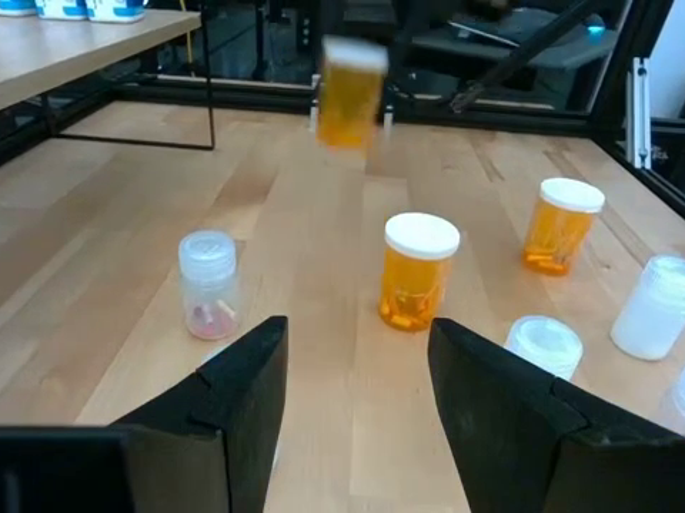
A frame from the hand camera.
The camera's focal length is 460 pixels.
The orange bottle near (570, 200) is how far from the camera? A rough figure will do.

about 34 cm

